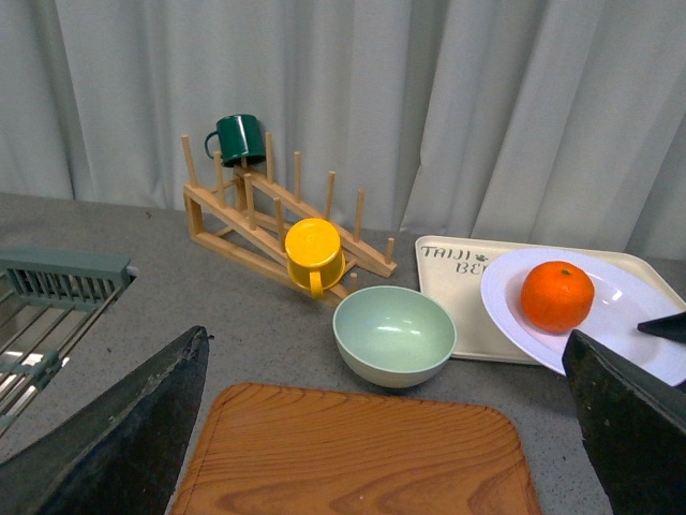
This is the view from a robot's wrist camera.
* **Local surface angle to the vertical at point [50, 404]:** 90 deg
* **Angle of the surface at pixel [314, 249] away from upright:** 55 deg
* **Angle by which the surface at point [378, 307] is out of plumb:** 29 deg
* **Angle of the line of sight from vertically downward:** 57 deg
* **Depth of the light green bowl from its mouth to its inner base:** 4.8 cm
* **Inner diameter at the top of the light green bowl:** 13.0 cm
